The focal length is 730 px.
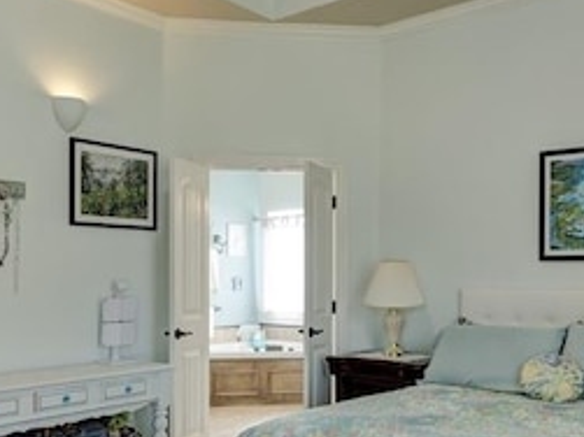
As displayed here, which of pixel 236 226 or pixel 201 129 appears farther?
pixel 236 226

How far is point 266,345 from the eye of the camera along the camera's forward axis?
777 centimetres

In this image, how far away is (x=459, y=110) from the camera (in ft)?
15.9

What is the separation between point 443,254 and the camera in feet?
15.9

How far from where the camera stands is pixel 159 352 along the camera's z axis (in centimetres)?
488

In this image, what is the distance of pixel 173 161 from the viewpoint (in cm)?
482

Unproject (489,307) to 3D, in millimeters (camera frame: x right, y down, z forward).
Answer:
(1243, 569, 4495)

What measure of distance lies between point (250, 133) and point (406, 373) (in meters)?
1.98

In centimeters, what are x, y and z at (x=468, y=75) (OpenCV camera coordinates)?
(116, -92, 480)

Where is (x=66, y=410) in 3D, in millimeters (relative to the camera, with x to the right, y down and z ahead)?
(-1188, 1023, 3837)

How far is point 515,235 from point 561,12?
135cm

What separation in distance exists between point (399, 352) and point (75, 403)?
6.63ft

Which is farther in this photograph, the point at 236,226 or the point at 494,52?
the point at 236,226

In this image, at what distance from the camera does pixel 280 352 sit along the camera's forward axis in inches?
290

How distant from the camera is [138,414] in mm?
4702

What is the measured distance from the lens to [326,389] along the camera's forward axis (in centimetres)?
496

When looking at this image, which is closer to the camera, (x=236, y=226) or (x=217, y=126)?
(x=217, y=126)

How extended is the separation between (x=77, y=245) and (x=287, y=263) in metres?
4.11

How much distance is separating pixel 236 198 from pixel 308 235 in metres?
3.78

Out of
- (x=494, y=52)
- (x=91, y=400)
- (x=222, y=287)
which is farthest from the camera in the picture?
(x=222, y=287)

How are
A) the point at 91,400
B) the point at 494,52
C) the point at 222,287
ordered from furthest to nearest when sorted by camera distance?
the point at 222,287 → the point at 494,52 → the point at 91,400

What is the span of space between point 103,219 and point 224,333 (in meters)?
3.88

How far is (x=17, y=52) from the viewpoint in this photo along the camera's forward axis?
14.2ft
